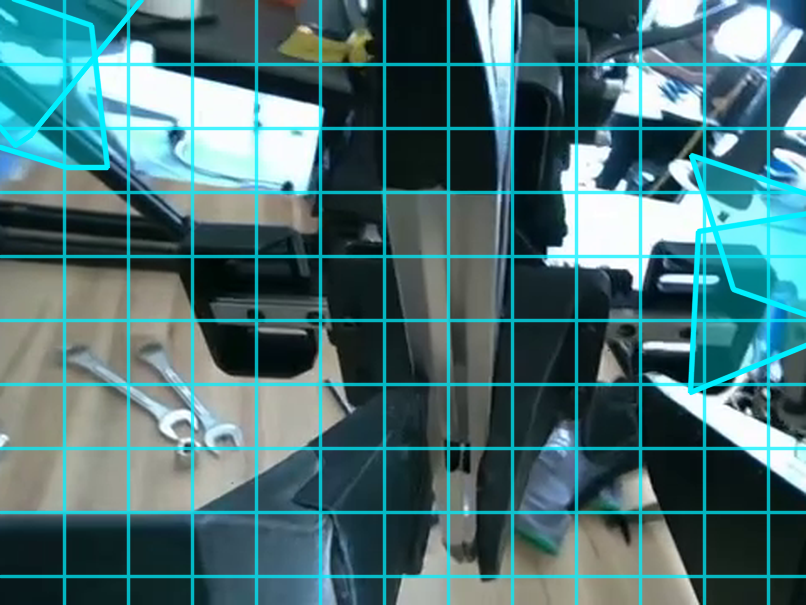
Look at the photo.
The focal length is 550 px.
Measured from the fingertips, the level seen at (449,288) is 29 mm away.
